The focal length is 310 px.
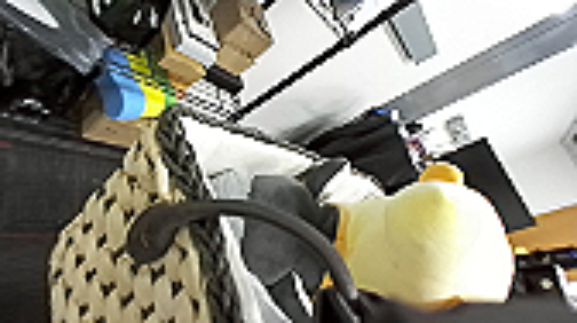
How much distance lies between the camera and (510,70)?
202.4cm

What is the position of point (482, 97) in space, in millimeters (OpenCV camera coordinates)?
(1511, -552, 2339)

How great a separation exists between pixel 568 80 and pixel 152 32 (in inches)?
118.62

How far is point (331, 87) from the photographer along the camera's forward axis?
177.6 cm

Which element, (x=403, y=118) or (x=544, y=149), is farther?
(x=544, y=149)

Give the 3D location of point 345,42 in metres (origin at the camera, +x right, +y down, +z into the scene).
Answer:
(0.170, -0.357, 0.863)

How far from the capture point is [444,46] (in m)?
1.650

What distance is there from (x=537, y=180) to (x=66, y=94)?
16.472ft

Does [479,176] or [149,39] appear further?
[479,176]

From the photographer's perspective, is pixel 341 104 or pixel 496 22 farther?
pixel 341 104

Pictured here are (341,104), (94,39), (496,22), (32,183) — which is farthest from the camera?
(341,104)

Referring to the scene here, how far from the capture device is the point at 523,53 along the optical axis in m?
1.862

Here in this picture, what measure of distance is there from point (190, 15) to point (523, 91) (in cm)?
259.4

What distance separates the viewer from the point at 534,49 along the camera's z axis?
6.068 ft

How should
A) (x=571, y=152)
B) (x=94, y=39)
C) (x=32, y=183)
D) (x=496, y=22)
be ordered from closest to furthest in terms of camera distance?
(x=94, y=39) → (x=32, y=183) → (x=496, y=22) → (x=571, y=152)

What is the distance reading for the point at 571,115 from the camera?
3.141 metres

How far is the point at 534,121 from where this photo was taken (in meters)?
3.089

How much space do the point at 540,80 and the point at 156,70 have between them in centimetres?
267.1

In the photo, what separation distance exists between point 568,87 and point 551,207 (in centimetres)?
209.0

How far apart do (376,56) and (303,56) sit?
406 millimetres

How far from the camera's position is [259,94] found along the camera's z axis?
167.6cm

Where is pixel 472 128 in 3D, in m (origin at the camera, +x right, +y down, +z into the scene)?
(1.780, -0.392, 2.909)

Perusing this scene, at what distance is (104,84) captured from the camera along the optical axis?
0.915m
